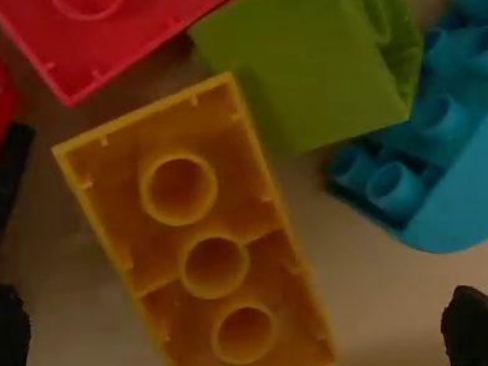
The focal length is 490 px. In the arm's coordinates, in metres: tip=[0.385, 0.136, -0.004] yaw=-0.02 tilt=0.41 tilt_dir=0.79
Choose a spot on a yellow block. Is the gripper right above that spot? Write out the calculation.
Yellow block: pixel (213, 265)
Where the gripper would land: (232, 315)
Gap right in the image ≈ -0.004 m
Gap up in the image ≈ 0.010 m
Image right, in the arm's axes = (cos(yaw), sin(yaw)) = (cos(-0.02), sin(-0.02)) = (1.000, -0.020)
Image up, in the arm's axes = (-sin(yaw), cos(yaw)) = (0.020, 1.000)
Move = gap right * image right + gap up * image up = -0.004 * (1.000, -0.020) + 0.010 * (0.020, 1.000) = (-0.004, 0.010) m
New position = tip + move = (0.385, 0.136) + (-0.004, 0.010) = (0.381, 0.146) m
Length of the move = sqrt((-0.004)^2 + 0.010^2) = 0.011 m
Lined up (within 0.02 m)? 0.011 < 0.02, so yes
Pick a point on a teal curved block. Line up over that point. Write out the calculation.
Teal curved block: pixel (481, 97)
Where the gripper would land: (232, 315)
Gap right in the image ≈ 0.044 m
Gap up in the image ≈ 0.042 m
Image right, in the arm's axes = (cos(yaw), sin(yaw)) = (cos(-0.02), sin(-0.02)) = (1.000, -0.020)
Image up, in the arm's axes = (-sin(yaw), cos(yaw)) = (0.020, 1.000)
Move = gap right * image right + gap up * image up = 0.044 * (1.000, -0.020) + 0.042 * (0.020, 1.000) = (0.045, 0.041) m
New position = tip + move = (0.385, 0.136) + (0.045, 0.041) = (0.430, 0.177) m
Length of the move = sqrt(0.045^2 + 0.041^2) = 0.061 m
Lined up before moving (within 0.02 m)? 0.061 >= 0.02, so no
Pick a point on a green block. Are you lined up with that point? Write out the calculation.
Green block: pixel (313, 47)
Where the gripper would land: (232, 315)
Gap right in the image ≈ 0.012 m
Gap up in the image ≈ 0.050 m
Image right, in the arm's axes = (cos(yaw), sin(yaw)) = (cos(-0.02), sin(-0.02)) = (1.000, -0.020)
Image up, in the arm's axes = (-sin(yaw), cos(yaw)) = (0.020, 1.000)
Move = gap right * image right + gap up * image up = 0.012 * (1.000, -0.020) + 0.050 * (0.020, 1.000) = (0.013, 0.050) m
New position = tip + move = (0.385, 0.136) + (0.013, 0.050) = (0.398, 0.186) m
Length of the move = sqrt(0.013^2 + 0.050^2) = 0.052 m
Lined up (within 0.02 m)? 0.052 >= 0.02, so no
